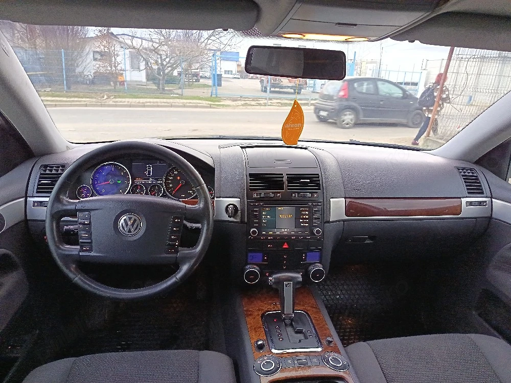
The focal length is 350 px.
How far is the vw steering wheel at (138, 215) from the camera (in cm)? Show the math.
Opposite edges: (45, 220), (213, 220)
Physical size ≈ 41.8 cm
Size in the image = 213 − 45 = 168 px
Distance from the camera = focal length × physical size ÷ size in the image = 350 × 41.8 ÷ 168 = 87.1 cm
